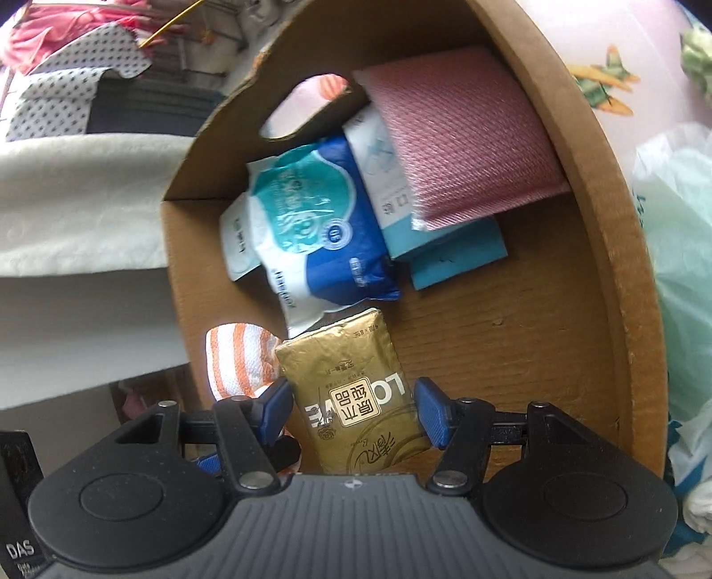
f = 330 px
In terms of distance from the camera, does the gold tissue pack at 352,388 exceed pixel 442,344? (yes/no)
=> No
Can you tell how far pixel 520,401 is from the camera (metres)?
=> The depth is 0.176 m.
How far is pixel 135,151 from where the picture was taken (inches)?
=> 19.9 in, roughly.
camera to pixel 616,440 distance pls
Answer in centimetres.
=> 13.3 cm.
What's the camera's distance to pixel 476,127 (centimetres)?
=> About 12.2 cm from the camera.
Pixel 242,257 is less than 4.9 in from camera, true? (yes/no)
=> No
